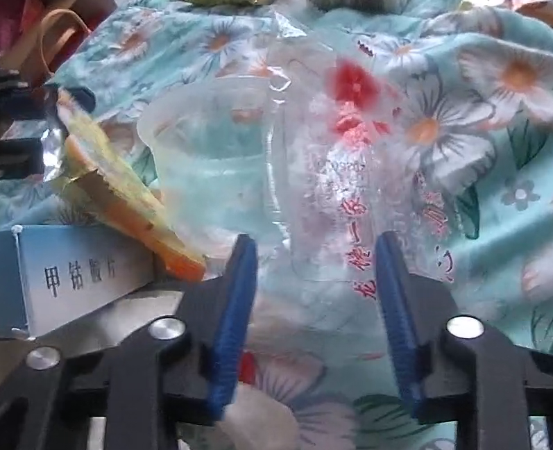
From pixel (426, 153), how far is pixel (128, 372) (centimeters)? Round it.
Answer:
18 centimeters
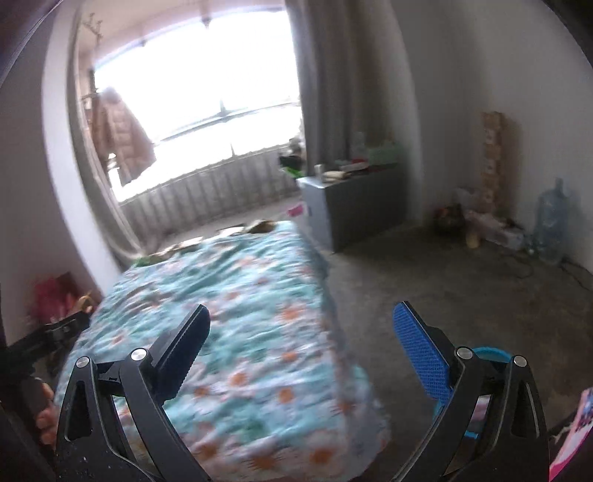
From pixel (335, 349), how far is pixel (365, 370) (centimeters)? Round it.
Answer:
52 centimeters
